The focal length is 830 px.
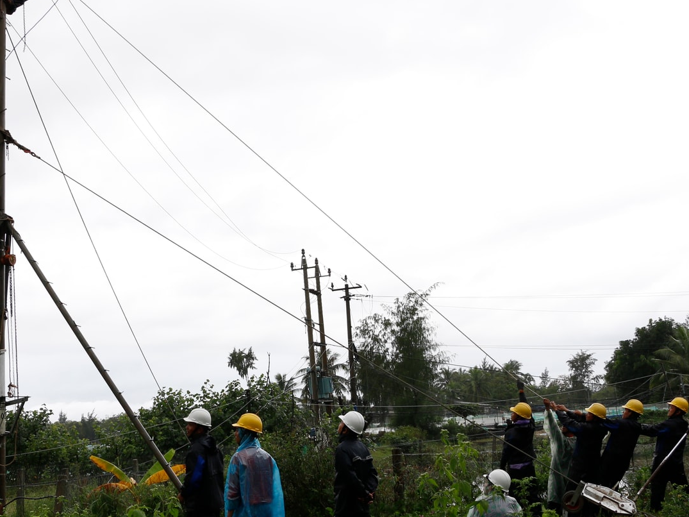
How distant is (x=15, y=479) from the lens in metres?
19.8

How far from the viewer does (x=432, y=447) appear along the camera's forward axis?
2550 cm

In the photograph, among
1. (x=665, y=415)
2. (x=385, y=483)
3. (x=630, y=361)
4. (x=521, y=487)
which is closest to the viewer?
(x=521, y=487)

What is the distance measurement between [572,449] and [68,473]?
1233 cm

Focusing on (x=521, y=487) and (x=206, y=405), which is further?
(x=206, y=405)

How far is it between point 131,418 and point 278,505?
2.16 meters

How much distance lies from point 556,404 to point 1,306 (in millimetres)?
7053

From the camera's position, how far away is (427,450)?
24.3 meters

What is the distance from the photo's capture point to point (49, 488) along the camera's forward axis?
16.3 metres

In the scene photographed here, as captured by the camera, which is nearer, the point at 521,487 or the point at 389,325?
the point at 521,487

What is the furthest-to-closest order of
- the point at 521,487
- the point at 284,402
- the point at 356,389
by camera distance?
1. the point at 356,389
2. the point at 284,402
3. the point at 521,487

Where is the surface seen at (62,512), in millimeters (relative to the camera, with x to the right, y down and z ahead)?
(-1836, 1652, 5360)

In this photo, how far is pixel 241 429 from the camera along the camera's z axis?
26.3ft

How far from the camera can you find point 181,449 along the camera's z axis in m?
23.5

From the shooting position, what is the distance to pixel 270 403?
64.8 feet

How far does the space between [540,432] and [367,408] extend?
953cm

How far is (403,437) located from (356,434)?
63.1ft

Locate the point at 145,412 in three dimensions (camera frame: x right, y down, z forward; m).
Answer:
(-6.30, 4.88, 26.10)

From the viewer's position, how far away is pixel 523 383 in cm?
979

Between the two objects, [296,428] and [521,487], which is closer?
[521,487]

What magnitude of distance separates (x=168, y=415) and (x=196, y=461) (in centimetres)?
1865

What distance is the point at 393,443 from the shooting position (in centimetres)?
2104

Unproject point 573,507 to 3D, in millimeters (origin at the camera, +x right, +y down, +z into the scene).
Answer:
(2823, 3062, 10388)
